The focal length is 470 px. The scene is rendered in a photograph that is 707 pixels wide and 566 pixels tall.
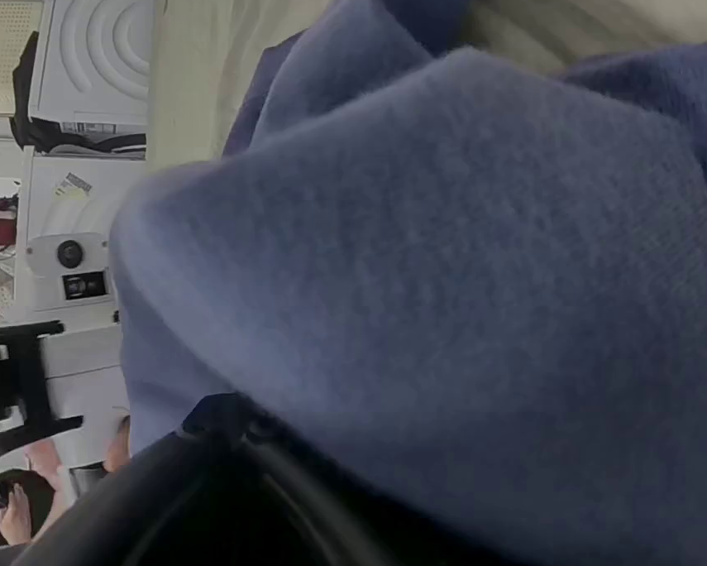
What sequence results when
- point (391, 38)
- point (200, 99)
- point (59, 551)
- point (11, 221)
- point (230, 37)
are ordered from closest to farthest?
point (59, 551) < point (391, 38) < point (230, 37) < point (200, 99) < point (11, 221)

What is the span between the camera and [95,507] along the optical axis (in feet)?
0.211

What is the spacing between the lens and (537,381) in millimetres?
61

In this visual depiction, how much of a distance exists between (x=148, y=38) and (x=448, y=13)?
1.356m

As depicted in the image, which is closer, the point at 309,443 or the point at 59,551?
the point at 59,551

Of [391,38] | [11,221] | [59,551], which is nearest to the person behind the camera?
[59,551]

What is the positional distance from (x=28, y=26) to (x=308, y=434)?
1.739 meters

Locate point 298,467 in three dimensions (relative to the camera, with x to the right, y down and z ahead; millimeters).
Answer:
(-8, 34, 82)

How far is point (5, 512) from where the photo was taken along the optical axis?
88.6 cm

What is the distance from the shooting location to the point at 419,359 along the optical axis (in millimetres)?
68

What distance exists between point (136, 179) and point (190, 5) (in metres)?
0.808

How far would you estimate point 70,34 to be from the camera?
101.5cm

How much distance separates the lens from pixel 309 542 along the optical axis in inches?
2.83

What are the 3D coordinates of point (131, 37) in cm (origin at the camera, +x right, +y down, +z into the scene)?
(-61.4, -69.5, 109.8)

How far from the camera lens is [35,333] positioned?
159 mm

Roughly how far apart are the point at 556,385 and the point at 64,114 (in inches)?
51.45

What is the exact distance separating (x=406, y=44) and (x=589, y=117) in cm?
3.7

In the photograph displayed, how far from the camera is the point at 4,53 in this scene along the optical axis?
110.8 centimetres

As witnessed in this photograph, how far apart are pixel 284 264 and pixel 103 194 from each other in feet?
3.903

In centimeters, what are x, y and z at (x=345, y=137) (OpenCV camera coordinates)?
(-0.1, -2.3, 7.3)

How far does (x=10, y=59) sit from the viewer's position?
3.676 feet

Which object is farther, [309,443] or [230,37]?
[230,37]

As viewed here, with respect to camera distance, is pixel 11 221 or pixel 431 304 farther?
pixel 11 221
